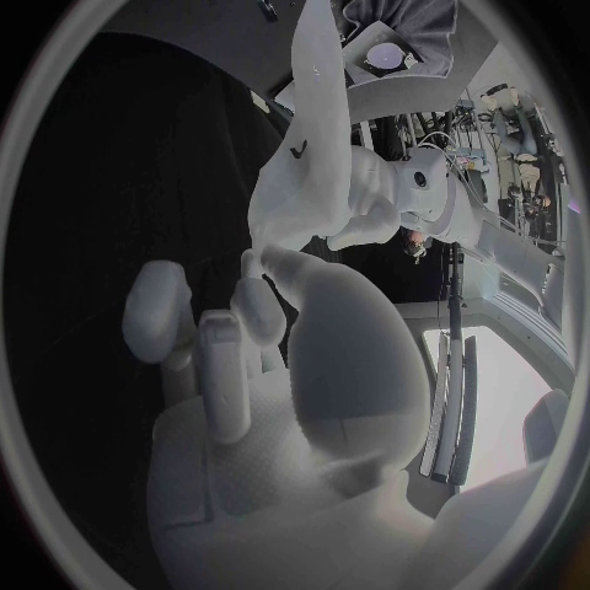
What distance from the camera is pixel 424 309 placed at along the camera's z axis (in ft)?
7.29

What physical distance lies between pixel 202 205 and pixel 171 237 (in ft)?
0.50

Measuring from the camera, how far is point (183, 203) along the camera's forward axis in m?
0.43

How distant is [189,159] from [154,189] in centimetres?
16.6

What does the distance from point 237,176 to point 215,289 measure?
41.5cm

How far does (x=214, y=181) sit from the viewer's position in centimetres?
53.3

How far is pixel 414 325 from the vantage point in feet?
6.67

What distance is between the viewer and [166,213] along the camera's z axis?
1.252 feet

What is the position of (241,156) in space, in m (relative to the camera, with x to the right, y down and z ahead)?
(-0.233, -0.522, 0.657)

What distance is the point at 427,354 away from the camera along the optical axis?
4.936ft

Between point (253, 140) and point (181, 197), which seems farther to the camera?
point (253, 140)

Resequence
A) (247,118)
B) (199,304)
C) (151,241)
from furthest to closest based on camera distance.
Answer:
(247,118), (199,304), (151,241)

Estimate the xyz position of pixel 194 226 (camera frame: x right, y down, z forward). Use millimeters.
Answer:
(-315, -179, 471)

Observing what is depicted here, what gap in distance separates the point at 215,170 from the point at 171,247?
0.31 metres

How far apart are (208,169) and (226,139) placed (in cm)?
17.9

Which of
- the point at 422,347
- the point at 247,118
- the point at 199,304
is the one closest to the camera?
the point at 199,304

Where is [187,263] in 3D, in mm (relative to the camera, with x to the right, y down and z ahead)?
(-323, -78, 453)

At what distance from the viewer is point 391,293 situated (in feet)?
8.90

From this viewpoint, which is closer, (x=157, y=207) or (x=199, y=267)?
(x=157, y=207)

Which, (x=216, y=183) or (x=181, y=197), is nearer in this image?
(x=181, y=197)

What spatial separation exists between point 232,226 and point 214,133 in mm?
335

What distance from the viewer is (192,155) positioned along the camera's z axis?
436 millimetres

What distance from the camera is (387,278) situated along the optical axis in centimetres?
268.4
